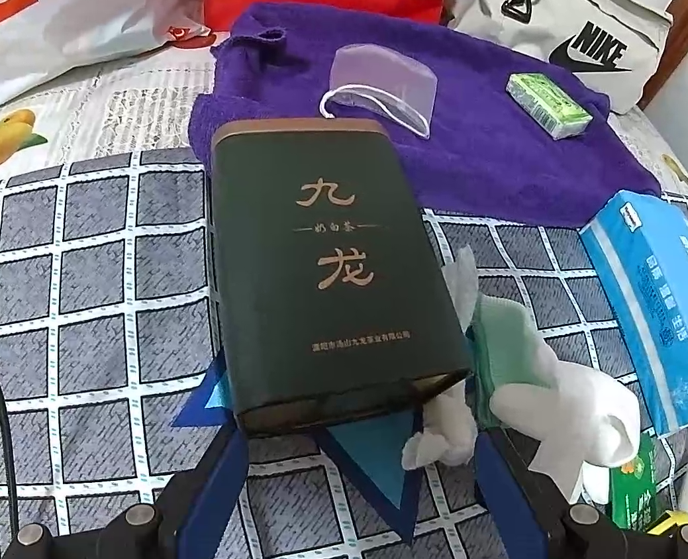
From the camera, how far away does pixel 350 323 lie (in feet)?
0.401

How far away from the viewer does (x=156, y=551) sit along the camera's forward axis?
0.198 feet

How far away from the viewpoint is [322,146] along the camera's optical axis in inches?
6.28

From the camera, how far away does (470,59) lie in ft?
1.124

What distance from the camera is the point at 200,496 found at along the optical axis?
0.076 metres

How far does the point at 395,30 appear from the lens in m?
0.319

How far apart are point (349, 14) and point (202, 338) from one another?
0.988ft

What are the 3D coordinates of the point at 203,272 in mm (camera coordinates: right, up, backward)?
(-66, 4, -184)

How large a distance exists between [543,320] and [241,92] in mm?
219

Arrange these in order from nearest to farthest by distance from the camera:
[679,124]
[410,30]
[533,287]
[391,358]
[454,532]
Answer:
1. [391,358]
2. [454,532]
3. [533,287]
4. [410,30]
5. [679,124]

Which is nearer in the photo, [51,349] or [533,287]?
[51,349]

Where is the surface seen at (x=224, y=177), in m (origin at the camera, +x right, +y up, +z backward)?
(-0.045, 0.039, -0.145)

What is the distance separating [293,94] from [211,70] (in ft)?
0.268

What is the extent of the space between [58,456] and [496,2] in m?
0.484

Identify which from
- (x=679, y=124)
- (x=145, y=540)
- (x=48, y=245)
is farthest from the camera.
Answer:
(x=679, y=124)

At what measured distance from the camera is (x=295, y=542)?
13.4cm

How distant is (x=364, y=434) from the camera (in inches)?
6.55

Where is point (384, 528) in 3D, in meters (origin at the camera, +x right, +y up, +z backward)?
(0.016, -0.101, -0.143)

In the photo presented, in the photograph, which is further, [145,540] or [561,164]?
[561,164]

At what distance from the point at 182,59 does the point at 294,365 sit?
0.296m

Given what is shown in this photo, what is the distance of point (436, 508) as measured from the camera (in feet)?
0.494

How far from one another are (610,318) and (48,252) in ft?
1.113

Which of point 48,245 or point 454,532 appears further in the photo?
point 48,245
